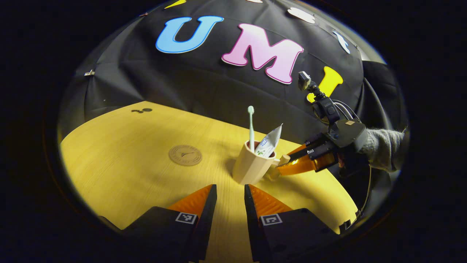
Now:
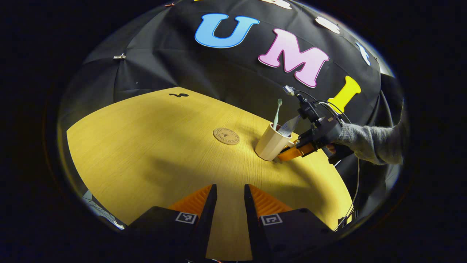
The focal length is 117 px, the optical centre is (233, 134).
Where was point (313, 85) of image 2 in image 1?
[288, 81]
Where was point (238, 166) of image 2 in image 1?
hidden
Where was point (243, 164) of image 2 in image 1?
hidden
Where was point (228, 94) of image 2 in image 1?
[194, 103]
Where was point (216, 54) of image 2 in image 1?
[178, 60]
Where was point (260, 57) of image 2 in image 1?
[224, 56]
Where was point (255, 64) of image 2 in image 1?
[219, 66]
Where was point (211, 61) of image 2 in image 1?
[172, 69]
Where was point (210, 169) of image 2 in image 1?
[160, 201]
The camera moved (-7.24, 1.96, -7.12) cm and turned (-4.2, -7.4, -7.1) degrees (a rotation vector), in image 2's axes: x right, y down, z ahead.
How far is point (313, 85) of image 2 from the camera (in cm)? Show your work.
In image 1: (288, 81)
Lens distortion: too large to triangulate
Estimated depth ≈ 48.3 cm
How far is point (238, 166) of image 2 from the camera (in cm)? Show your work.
In image 1: hidden, so can't triangulate
Estimated depth ≈ 27.8 cm
